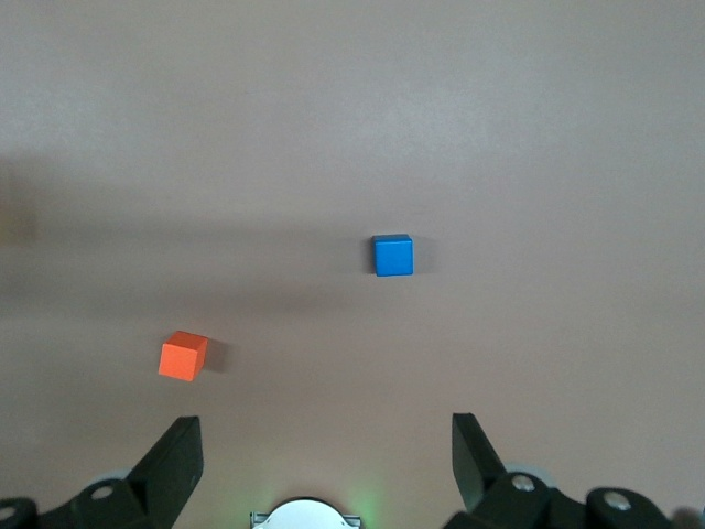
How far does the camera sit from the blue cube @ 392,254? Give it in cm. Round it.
about 57 cm
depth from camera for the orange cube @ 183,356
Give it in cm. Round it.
about 60 cm
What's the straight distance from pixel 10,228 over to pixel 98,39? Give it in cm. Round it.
about 30 cm
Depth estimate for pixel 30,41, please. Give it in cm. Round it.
about 55 cm
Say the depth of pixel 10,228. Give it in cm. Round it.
about 61 cm
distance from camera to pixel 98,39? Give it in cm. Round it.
about 55 cm
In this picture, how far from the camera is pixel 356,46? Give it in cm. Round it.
about 56 cm
